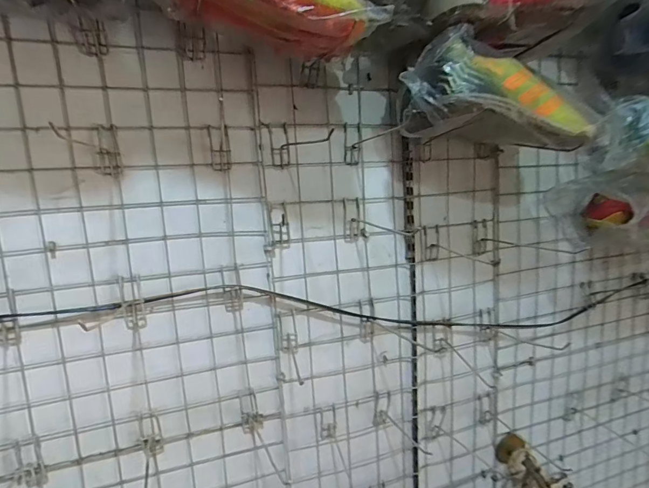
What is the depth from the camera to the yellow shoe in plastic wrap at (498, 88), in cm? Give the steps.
Opposite edges: (402, 98), (596, 114)
Actual span parallel to the image plane ≈ 27.5 cm
Span in the image = √((596 - 402)² + (114 - 98)²) = 195 px
Focal length ≈ 380 px
Depth = focal length · actual span / span in the image = 380 · 27.5 / 195 = 53.6 cm
